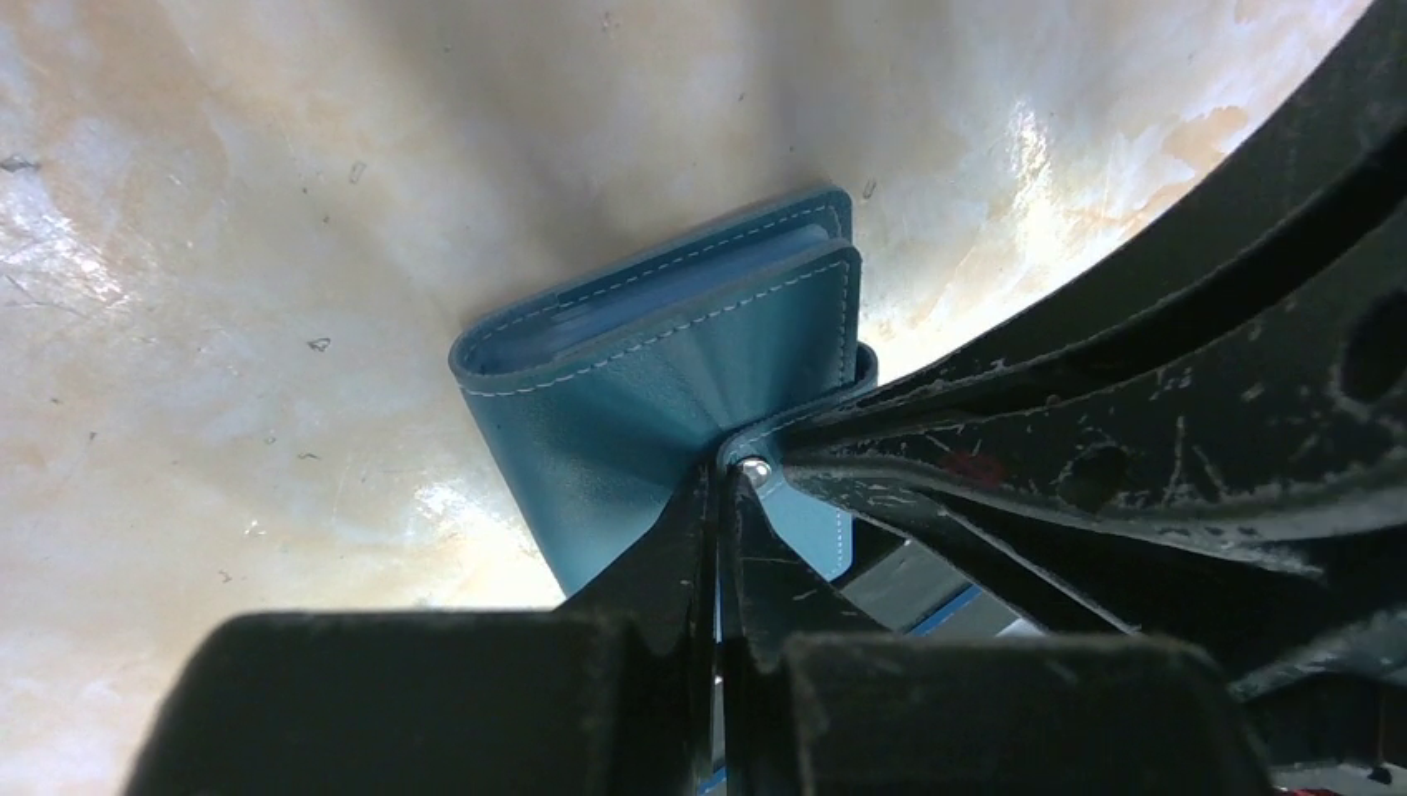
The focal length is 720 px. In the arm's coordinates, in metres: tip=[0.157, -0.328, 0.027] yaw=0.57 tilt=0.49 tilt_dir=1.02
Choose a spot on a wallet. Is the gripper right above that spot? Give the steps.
Wallet: at (642, 372)
Spot straight below the gripper: (680, 439)
Offset right in the image: about -0.014 m
Offset up in the image: about 0.036 m
Image right, in the arm's axes = (cos(yaw), sin(yaw)) = (cos(0.57), sin(0.57)) = (0.842, 0.540)
Image up, in the arm's axes = (-sin(yaw), cos(yaw)) = (-0.540, 0.842)
Move = offset right * image right + offset up * image up = -0.014 * (0.842, 0.540) + 0.036 * (-0.540, 0.842) = (-0.031, 0.023) m
Goal = tip + move = (0.157, -0.328) + (-0.031, 0.023) = (0.126, -0.305) m
Length of the move = sqrt((-0.031)^2 + 0.023^2) = 0.039 m
Lined up (within 0.02 m)? 0.039 >= 0.02, so no
